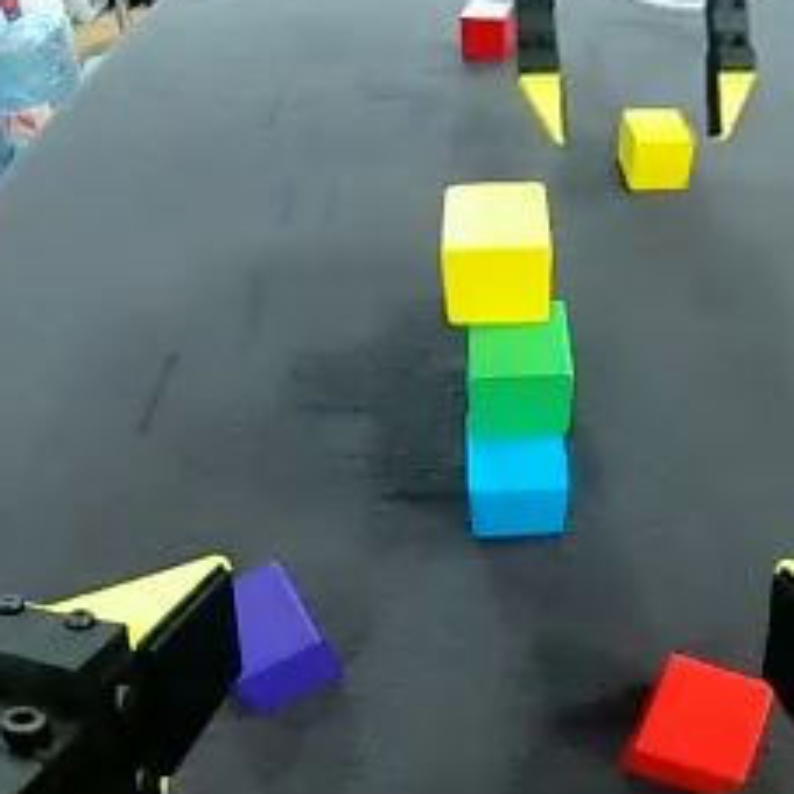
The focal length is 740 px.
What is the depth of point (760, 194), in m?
0.365
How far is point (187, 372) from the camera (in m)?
0.288
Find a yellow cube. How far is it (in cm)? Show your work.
Pixel: (491, 218)
Opposite edges: (496, 183), (496, 323)
Size in the image = 323 − 183 = 140 px
Real size ≈ 4.2 cm
Distance = focal length × real size ÷ size in the image = 740 × 4.2 ÷ 140 = 22.2 cm
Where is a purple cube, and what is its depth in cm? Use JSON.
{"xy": [292, 662], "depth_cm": 18.2}
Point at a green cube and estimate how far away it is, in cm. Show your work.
Pixel: (515, 365)
Opposite edges: (521, 327), (521, 435)
Size in the image = 435 − 327 = 108 px
Real size ≈ 3.3 cm
Distance = focal length × real size ÷ size in the image = 740 × 3.3 ÷ 108 = 22.6 cm
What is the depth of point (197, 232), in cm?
35.2
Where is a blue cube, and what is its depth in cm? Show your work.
Pixel: (515, 477)
Opposite edges: (470, 486), (568, 486)
Size in the image = 568 − 470 = 98 px
Real size ≈ 2.9 cm
Distance = focal length × real size ÷ size in the image = 740 × 2.9 ÷ 98 = 21.9 cm
